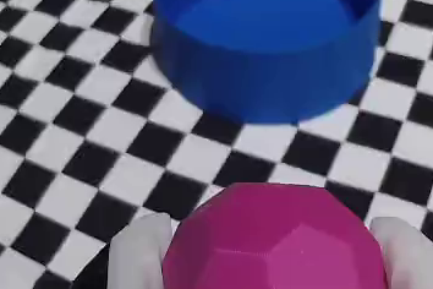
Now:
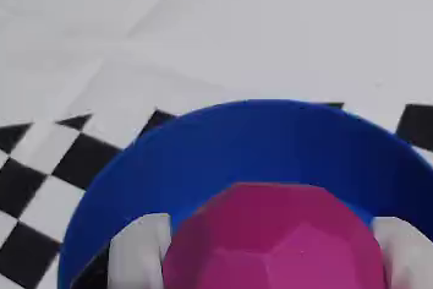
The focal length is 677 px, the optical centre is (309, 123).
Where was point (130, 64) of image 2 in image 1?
out of view
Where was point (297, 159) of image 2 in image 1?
out of view
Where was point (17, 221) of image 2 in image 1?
[108, 5]
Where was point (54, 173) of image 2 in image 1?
out of view
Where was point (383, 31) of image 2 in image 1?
out of view
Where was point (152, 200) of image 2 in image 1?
out of view
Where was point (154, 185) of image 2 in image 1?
out of view
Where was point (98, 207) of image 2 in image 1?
out of view
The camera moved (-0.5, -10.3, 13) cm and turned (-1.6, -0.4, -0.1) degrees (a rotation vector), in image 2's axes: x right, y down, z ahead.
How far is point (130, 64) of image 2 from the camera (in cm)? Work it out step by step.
In image 1: out of view, so can't triangulate
Depth ≈ 24.7 cm
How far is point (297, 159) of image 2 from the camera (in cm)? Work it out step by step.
In image 1: out of view, so can't triangulate
Depth ≈ 20.1 cm
